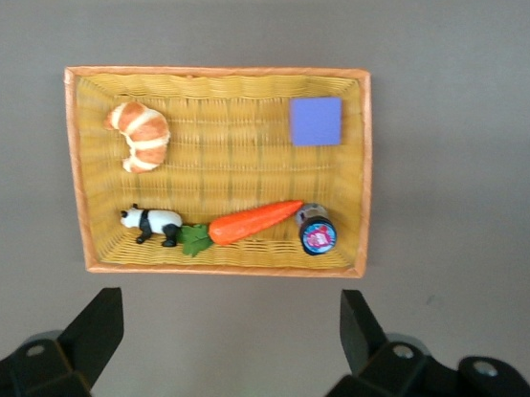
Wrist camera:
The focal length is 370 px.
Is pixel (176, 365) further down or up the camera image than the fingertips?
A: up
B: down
B
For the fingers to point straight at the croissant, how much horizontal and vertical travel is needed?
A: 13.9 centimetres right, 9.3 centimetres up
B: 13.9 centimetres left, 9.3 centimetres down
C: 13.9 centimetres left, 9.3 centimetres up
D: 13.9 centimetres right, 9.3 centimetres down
C
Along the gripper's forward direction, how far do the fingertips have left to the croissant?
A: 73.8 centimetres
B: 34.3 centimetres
B
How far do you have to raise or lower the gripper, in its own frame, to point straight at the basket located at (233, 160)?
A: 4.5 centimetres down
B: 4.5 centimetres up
B
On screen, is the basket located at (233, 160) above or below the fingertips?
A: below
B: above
B
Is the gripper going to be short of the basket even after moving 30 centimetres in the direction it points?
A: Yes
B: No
A
